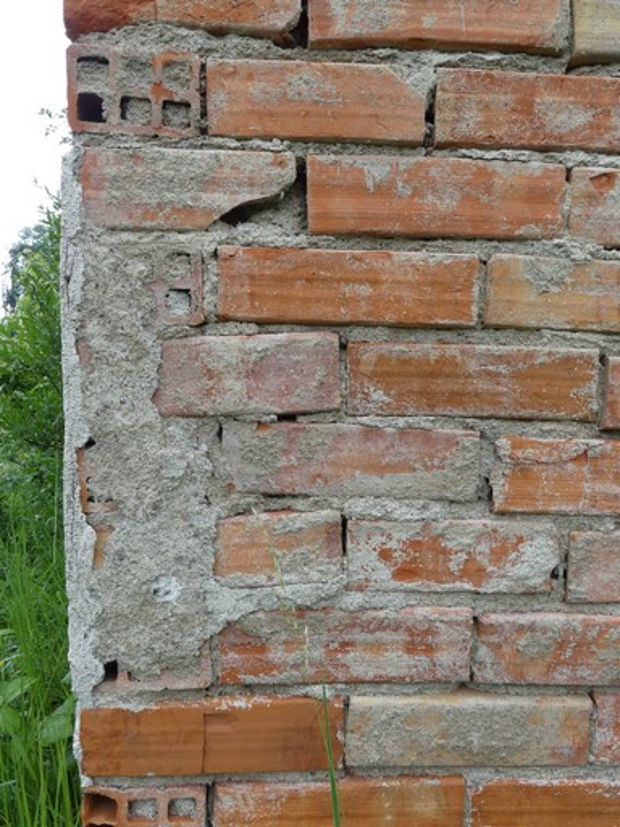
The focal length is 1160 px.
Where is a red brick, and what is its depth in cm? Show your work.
Pixel: (210, 738)
Opposite edges: (81, 745), (339, 729)
Apparent size = sqrt((339 - 81)^2 + (745 - 729)^2) = 258 px
Physical size: about 24.8 cm
Depth = focal length * physical size / apparent size = 1160 * 24.8 / 258 = 111.5 cm
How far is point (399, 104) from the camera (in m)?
1.08
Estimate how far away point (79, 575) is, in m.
1.11
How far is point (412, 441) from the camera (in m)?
1.10
